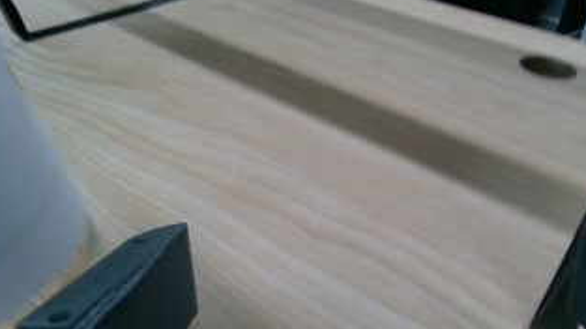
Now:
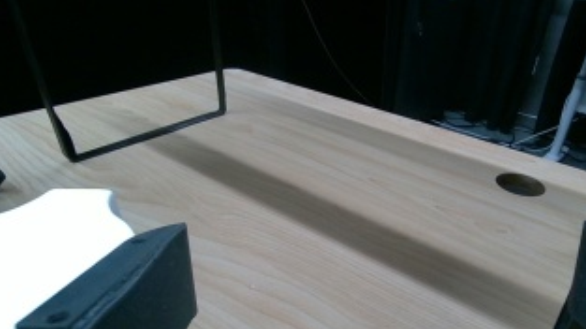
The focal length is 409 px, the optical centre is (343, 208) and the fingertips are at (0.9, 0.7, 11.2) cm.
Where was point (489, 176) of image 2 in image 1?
[512, 58]
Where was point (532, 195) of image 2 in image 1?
[561, 78]
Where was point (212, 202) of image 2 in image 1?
[188, 84]
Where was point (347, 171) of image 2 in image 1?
[346, 55]
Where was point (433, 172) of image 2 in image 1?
[446, 59]
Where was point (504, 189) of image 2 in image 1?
[529, 72]
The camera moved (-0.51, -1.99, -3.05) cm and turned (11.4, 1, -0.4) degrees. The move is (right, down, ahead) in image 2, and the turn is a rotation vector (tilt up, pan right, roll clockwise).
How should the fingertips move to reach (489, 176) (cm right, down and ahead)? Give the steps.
Match in image 1: (512, 58)
Lens distortion: small
Corrected for the turn = (512, 58) rotated by (-11.4, -1, 0.4) degrees = (496, 147)
Shift in y = 147 - 176 = -29 px
Pixels from centre = 147 - 208 = -61 px
Depth = (focal length * move down - pixels from centre * move ahead) / shift = (409 * (-1.99) - (-61) * (-3.05)) / (-29) = (-813.91 - 186.05) / (-29) = -999.96 / (-29) = 34.5 cm
Right of the camera = (x - centre x) * depth / focal length = (489 - 343) * 34.5 / 409 = 12.3 cm
Down from the camera = (y - centre y) * depth / focal length = (176 - 208) * 34.5 / 409 = -2.7 cm
From the fingertips = (right, down, depth) - fingertips = (12.3, -2.7, 34.5) - (0.9, 0.7, 11.2) = (11.4, -3.4, 23.3) cm
Between the fingers? no
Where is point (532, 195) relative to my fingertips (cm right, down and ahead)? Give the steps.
Match in image 1: (561, 78)
Lens distortion: small
Corrected for the turn = (561, 78) rotated by (-11.4, -1, 0.4) degrees = (544, 165)
Shift in y = 165 - 195 = -30 px
Pixels from centre = 165 - 208 = -43 px
Depth = (focal length * move down - pixels from centre * move ahead) / shift = (409 * (-1.99) - (-43) * (-3.05)) / (-30) = (-813.91 - 131.15) / (-30) = -945.06 / (-30) = 31.5 cm
Right of the camera ~ 14.7 cm
Down from the camera ~ -1.1 cm
From the fingertips = (right, down, depth) - fingertips = (14.7, -1.1, 31.5) - (0.9, 0.7, 11.2) = (13.8, -1.8, 20.3) cm
Between the fingers? no
